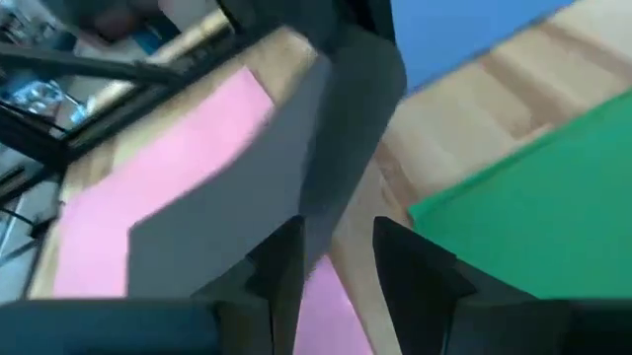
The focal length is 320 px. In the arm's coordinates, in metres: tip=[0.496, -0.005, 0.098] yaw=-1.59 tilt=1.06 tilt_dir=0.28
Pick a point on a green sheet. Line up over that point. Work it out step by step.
Green sheet: at (531, 220)
Going straight down, the gripper lands at: (415, 305)
Offset right in the picture: about 0.073 m
Offset up in the picture: about 0.039 m
Picture right, in the arm's axes = (cos(yaw), sin(yaw)) = (cos(-1.59), sin(-1.59)) = (-0.019, -1.000)
Picture up, in the arm's axes = (-sin(yaw), cos(yaw)) = (1.000, -0.019)
Move = offset right * picture right + offset up * picture up = 0.073 * (-0.019, -1.000) + 0.039 * (1.000, -0.019) = (0.038, -0.074) m
Goal = tip + move = (0.496, -0.005) + (0.038, -0.074) = (0.534, -0.079) m
Distance to move = sqrt(0.038^2 + (-0.074)^2) = 0.083 m
Lined up before moving (within 0.02 m)? 0.083 >= 0.02, so no
